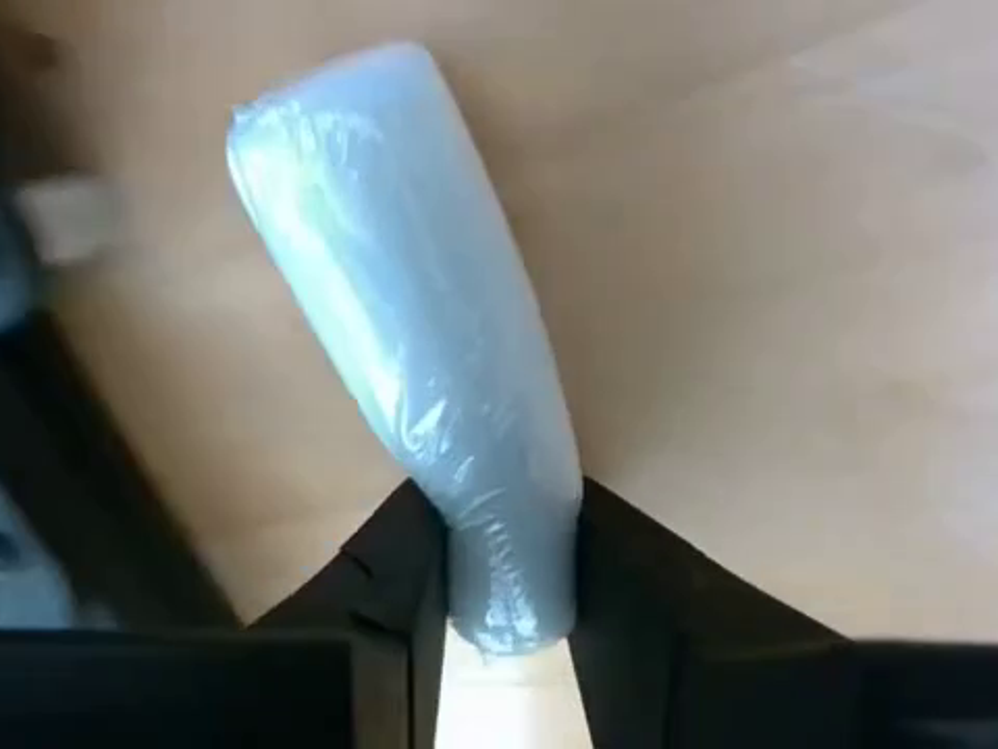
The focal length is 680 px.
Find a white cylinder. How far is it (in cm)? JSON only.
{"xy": [356, 169], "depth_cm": 7.6}
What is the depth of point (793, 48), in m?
0.07
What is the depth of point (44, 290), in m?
0.10
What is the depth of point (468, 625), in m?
0.09
